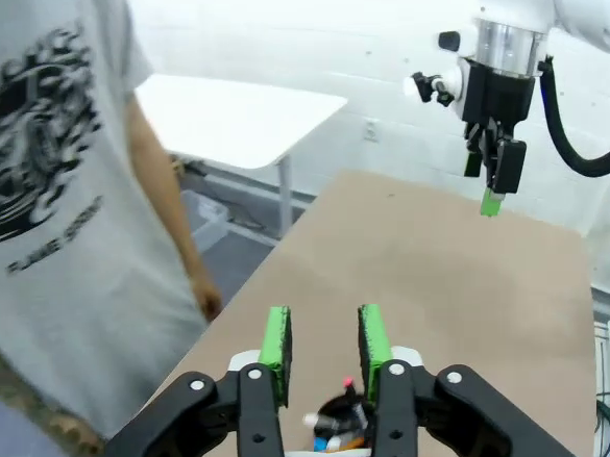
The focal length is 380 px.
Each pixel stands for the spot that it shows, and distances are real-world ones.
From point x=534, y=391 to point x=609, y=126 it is 1.393 m.
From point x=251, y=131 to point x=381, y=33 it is 0.868 m.
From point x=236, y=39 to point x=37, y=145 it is 1.772 m.
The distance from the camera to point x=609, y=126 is 1.183 m.
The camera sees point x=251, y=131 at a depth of 1.043 m.
